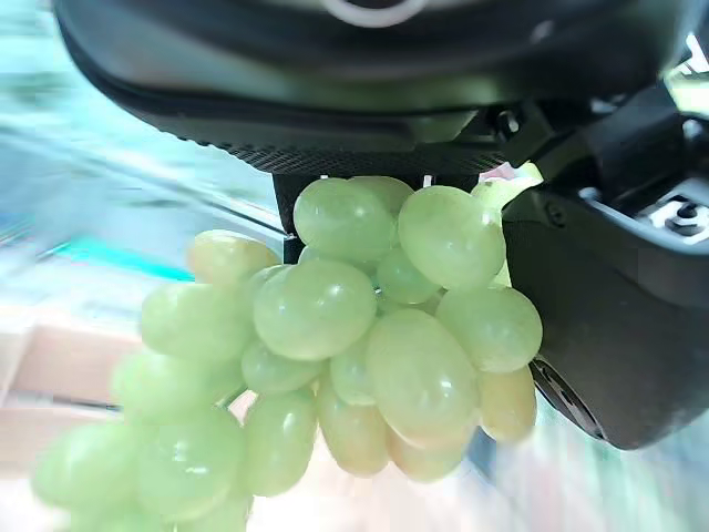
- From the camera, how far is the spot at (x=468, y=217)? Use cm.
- Close to 7.9 cm.
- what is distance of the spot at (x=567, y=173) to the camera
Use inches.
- 2.4 in from the camera.
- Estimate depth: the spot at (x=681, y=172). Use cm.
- 5.6 cm from the camera.
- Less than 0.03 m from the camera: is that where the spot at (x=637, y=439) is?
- nope
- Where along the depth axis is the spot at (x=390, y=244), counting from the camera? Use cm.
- It's about 9.2 cm away.
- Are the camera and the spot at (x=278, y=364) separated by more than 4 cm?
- yep
